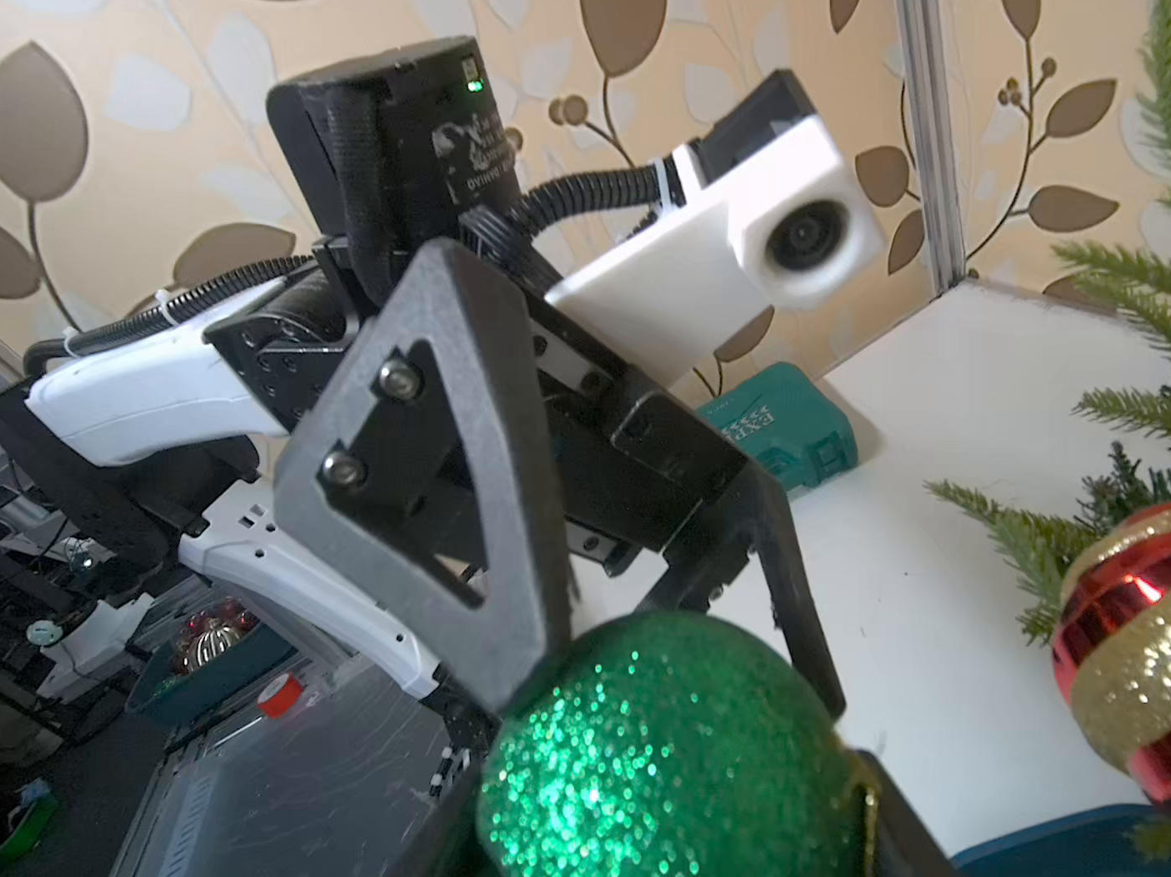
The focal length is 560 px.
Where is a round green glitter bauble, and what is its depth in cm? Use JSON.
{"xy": [672, 808], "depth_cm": 7.4}
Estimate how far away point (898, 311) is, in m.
0.873
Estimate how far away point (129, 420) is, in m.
0.261
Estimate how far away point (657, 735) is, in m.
0.078
